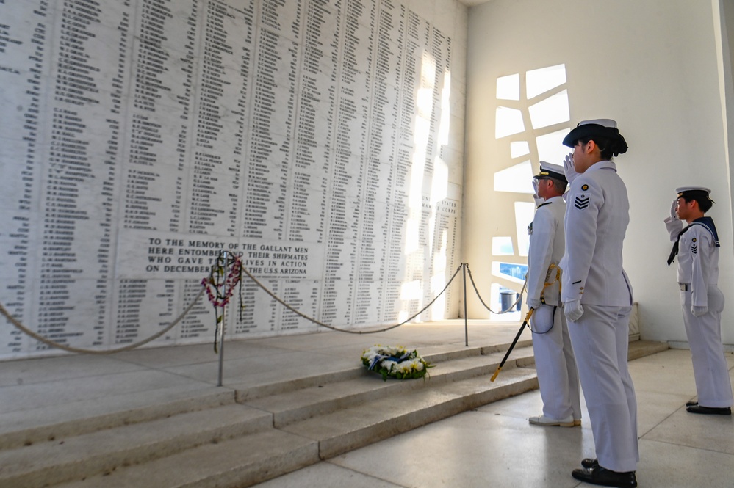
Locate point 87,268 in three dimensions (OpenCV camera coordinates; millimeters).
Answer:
(-2480, 215, 4438)

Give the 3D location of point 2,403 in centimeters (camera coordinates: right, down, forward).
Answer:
(-205, 90, 281)

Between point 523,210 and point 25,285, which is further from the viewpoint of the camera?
point 523,210

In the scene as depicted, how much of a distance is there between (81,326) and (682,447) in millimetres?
4674

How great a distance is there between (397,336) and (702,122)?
5.36 metres

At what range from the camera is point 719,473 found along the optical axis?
2.67m

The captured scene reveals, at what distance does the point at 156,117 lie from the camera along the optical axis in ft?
16.1

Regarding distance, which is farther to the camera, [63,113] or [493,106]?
[493,106]

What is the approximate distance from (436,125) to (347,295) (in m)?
3.54

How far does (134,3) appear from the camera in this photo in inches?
188

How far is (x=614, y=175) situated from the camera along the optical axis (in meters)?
2.72

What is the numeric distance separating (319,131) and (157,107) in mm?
2106

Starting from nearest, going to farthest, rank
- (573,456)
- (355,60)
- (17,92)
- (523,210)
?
1. (573,456)
2. (17,92)
3. (355,60)
4. (523,210)

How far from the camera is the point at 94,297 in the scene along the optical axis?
176 inches

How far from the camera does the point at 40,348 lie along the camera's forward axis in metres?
4.21

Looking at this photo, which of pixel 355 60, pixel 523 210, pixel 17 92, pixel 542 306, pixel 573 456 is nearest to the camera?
pixel 573 456

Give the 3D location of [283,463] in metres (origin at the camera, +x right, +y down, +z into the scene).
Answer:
(-0.44, 1.15, 2.61)

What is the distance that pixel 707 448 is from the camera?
10.1 ft

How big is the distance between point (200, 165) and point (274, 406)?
302cm

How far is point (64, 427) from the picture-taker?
99.0 inches

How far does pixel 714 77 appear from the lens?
7.07 m

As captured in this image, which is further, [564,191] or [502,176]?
[502,176]

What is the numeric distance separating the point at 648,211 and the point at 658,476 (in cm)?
584
